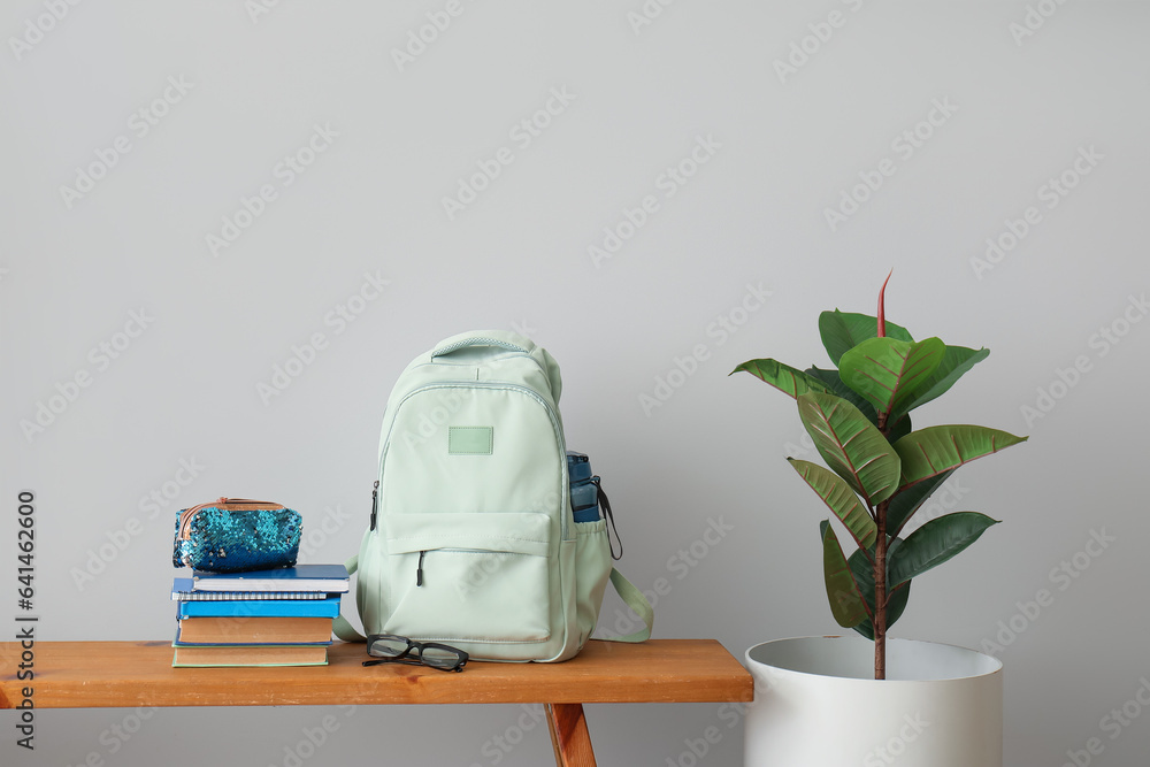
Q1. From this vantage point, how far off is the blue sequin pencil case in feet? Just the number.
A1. 5.4

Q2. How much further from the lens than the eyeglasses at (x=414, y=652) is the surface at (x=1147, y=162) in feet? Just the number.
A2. 1.4

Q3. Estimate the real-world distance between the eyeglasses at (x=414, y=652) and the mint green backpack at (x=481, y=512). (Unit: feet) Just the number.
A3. 0.7

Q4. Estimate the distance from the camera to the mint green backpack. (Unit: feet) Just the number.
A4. 5.4

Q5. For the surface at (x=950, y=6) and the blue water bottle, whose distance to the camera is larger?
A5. surface at (x=950, y=6)

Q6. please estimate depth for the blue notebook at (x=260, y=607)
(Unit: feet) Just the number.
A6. 5.2

